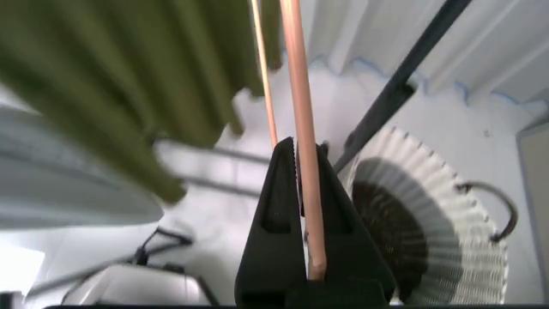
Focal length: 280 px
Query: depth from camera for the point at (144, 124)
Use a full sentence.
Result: Relative to the camera, the point at (144, 124) sits at a depth of 18.9 inches.
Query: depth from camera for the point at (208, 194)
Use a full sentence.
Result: Relative to the camera, the point at (208, 194) sits at a depth of 43.3 inches.
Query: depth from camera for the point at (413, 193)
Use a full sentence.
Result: Relative to the camera, the point at (413, 193) sits at a depth of 33.9 inches.
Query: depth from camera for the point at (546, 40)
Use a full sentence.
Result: Relative to the camera, the point at (546, 40) sits at a depth of 39.0 inches.
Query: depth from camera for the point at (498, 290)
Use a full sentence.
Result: Relative to the camera, the point at (498, 290) sits at a depth of 23.8 inches.
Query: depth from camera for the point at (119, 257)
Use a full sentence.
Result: Relative to the camera, the point at (119, 257) sits at a depth of 39.7 inches.
